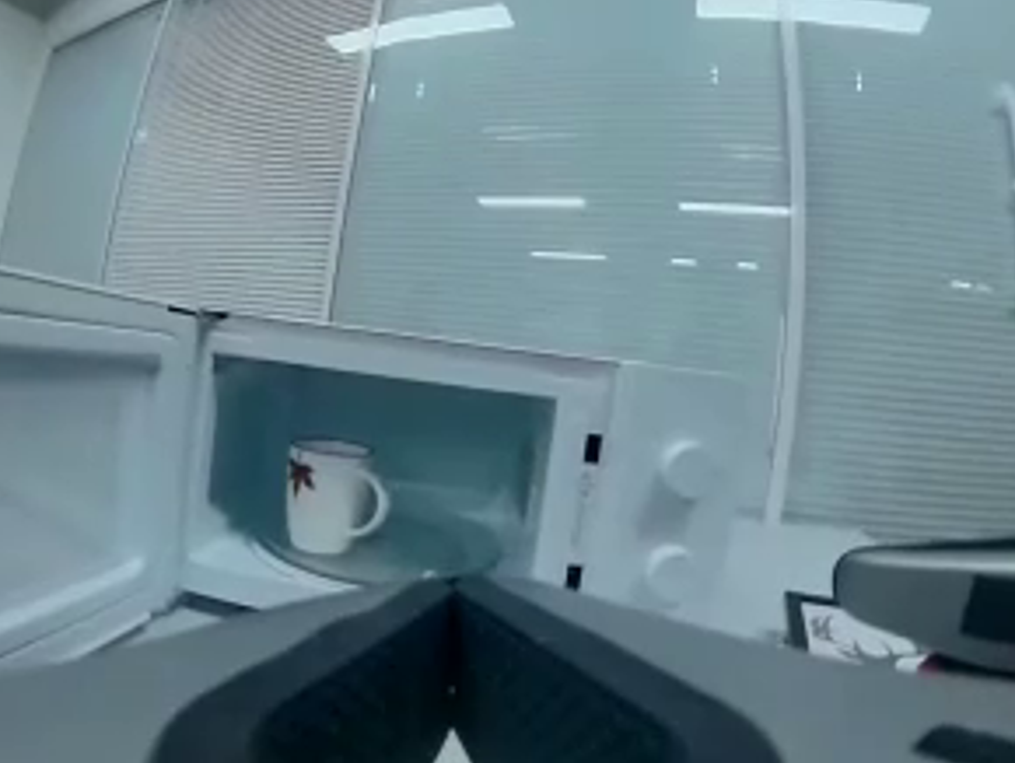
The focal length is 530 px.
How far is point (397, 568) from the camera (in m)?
0.454
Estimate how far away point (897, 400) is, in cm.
84.9
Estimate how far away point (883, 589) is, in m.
0.145
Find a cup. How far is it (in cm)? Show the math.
Pixel: (327, 474)
Opposite edges: (288, 498), (390, 498)
Span in the image = 390 - 288 = 102 px
True span ≈ 8.9 cm
Depth = focal length · true span / span in the image = 530 · 8.9 / 102 = 46.2 cm
